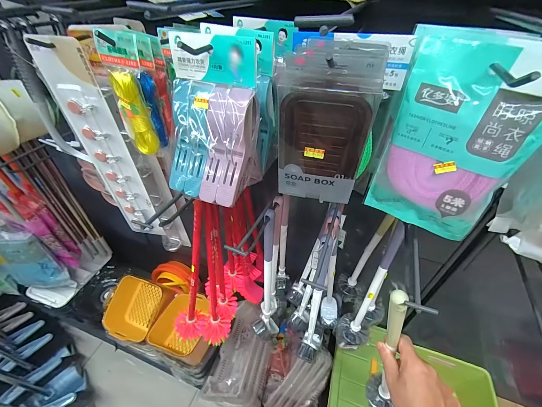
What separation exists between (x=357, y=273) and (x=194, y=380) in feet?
2.959

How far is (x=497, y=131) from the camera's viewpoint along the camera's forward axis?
245 mm

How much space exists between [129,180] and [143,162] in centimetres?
5.0

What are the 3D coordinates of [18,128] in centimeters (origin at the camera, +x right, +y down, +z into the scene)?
(-62.1, -18.5, 62.0)

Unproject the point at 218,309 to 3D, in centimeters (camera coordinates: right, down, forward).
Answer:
(-15.9, 32.6, 77.0)

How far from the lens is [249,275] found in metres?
0.920

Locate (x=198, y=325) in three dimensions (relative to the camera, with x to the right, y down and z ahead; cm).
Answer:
(-22.1, 37.1, 76.3)

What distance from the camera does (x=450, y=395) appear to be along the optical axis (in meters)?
1.103

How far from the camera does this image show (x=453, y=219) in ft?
1.064

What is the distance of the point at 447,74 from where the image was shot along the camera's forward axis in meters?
0.255

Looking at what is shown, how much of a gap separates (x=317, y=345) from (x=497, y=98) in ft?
2.326

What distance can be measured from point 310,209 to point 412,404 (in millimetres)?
607

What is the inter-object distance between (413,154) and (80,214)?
119.7cm

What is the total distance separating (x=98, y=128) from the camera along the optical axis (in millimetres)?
412

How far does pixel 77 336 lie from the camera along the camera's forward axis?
140.4 centimetres

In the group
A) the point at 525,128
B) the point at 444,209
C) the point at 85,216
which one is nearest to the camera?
the point at 525,128

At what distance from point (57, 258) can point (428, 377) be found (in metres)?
1.458

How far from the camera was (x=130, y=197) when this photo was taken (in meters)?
0.490

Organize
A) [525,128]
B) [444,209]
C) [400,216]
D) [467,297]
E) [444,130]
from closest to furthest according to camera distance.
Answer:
[525,128], [444,130], [444,209], [400,216], [467,297]

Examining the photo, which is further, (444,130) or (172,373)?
(172,373)

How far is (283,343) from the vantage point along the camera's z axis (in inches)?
42.38

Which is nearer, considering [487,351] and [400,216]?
[400,216]

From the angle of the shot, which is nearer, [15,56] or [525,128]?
[525,128]
